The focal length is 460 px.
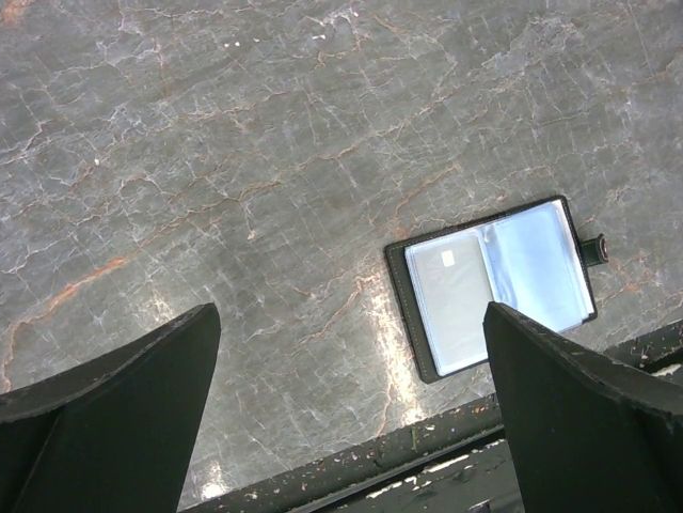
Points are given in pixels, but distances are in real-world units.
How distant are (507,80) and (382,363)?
0.790ft

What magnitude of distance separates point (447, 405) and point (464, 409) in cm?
1.7

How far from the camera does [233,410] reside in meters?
0.307

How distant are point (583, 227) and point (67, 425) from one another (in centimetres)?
38.5

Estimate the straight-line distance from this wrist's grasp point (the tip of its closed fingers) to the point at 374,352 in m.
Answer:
0.186

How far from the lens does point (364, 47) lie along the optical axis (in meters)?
0.338

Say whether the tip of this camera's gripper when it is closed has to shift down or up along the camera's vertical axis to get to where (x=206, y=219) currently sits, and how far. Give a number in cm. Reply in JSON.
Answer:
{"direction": "up", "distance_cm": 4.3}

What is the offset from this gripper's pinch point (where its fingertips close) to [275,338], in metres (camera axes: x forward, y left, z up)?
(0.165, 0.047, -0.036)

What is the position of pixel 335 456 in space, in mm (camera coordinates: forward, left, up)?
(321, 4, -139)

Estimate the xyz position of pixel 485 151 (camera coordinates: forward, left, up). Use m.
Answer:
(0.354, -0.111, 0.081)

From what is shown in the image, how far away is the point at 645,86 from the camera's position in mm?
389

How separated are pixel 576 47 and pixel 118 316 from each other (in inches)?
15.97

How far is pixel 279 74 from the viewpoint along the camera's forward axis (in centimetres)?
32.4

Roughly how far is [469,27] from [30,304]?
0.363m

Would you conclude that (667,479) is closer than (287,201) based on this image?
Yes

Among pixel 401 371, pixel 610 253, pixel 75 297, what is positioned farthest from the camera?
pixel 610 253

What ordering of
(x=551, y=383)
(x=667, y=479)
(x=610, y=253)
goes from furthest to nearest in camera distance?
(x=610, y=253) > (x=551, y=383) > (x=667, y=479)

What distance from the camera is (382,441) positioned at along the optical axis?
32.8cm

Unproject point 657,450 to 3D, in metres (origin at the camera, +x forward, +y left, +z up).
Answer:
(0.063, -0.045, -0.027)

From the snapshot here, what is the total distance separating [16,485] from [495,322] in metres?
0.117

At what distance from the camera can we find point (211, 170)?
311 millimetres

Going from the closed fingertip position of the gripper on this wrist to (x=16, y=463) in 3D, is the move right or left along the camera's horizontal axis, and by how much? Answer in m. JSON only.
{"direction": "left", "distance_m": 0.046}

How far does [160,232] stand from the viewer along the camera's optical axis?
30.3 cm

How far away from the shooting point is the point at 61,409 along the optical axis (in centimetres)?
7.1

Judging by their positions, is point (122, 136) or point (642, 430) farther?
point (122, 136)

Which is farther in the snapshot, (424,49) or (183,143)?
(424,49)

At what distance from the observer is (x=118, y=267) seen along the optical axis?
29.7 centimetres
